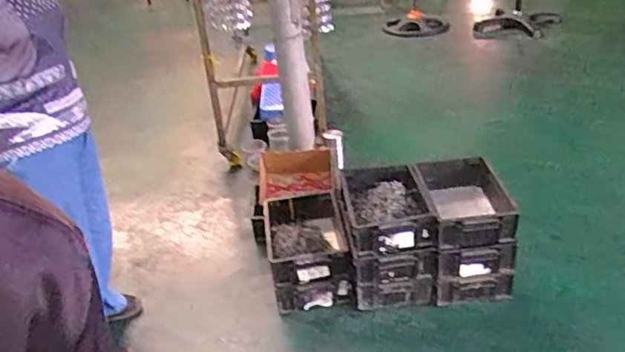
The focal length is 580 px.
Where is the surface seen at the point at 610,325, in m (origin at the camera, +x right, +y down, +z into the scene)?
(0.918, 0.461, 1.794)

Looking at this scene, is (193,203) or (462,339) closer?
(462,339)

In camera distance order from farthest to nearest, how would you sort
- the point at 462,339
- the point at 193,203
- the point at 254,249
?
the point at 193,203 → the point at 254,249 → the point at 462,339

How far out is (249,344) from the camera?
1.905 m

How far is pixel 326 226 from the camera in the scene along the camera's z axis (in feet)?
7.018

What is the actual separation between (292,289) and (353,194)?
15.27 inches

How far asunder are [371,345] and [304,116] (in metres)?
1.075

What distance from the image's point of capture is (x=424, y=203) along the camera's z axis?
74.88 inches

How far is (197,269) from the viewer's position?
229.4cm

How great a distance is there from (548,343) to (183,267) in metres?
1.351

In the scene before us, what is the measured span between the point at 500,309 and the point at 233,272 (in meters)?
0.996

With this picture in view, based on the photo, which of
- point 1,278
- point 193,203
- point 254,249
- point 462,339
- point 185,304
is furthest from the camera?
point 193,203

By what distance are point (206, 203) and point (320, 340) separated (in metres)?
0.995

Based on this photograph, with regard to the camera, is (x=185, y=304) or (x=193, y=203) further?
(x=193, y=203)

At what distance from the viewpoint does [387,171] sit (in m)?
2.019

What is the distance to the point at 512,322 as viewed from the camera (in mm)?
1840

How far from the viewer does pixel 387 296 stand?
6.244 ft

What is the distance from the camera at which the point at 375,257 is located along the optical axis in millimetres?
1816

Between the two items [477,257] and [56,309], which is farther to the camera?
[477,257]

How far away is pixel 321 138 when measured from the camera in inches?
102.50

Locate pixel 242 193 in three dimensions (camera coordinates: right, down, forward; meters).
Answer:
(-0.325, 0.081, 2.699)

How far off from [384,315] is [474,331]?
0.285 metres

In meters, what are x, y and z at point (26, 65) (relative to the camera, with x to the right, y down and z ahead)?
(-0.671, -0.259, 1.366)
